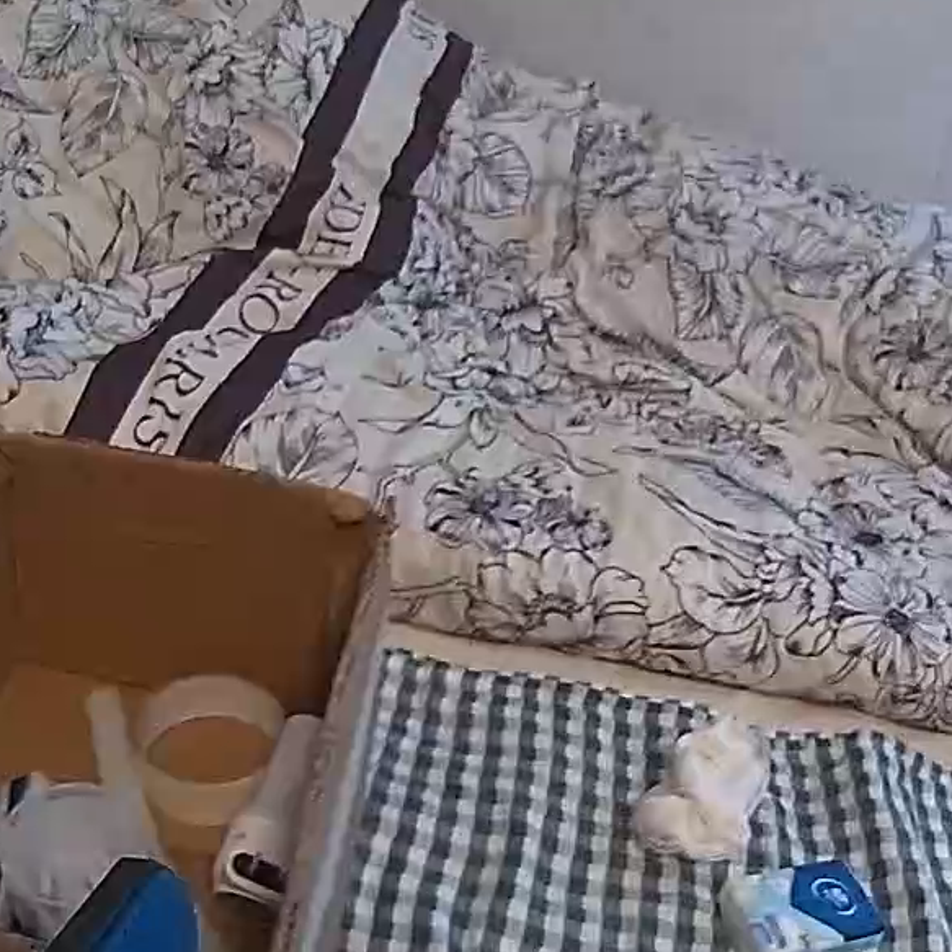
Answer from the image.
The white tissue near (712,781) is approximately 5.3cm in width.
The floral duvet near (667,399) is at a depth of 78.2cm.
The z-distance from the camera to the white tissue near (712,781) is 50.7cm.
